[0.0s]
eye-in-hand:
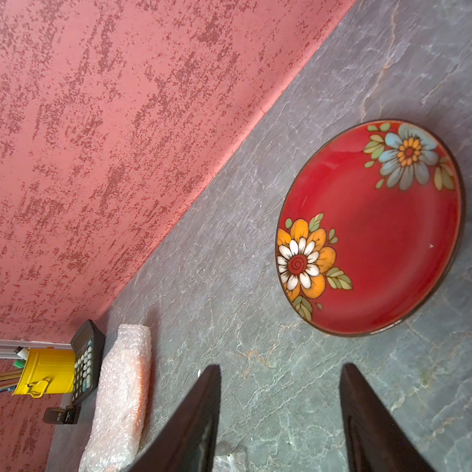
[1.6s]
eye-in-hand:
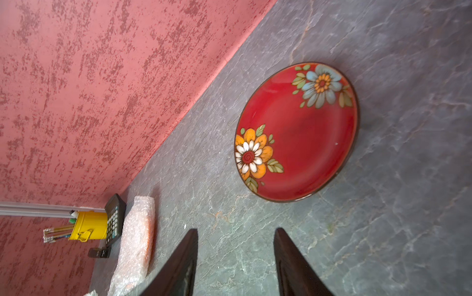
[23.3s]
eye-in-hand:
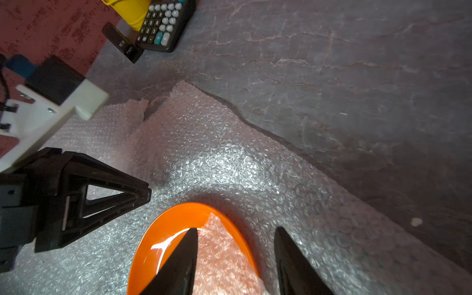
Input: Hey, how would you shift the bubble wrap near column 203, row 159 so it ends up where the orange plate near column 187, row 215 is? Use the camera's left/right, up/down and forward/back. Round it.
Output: left: 1 cm, down: 6 cm, back: 3 cm
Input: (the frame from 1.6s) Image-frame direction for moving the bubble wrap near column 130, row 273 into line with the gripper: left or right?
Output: right
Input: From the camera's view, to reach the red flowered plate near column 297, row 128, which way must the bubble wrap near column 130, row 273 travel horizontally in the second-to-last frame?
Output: right
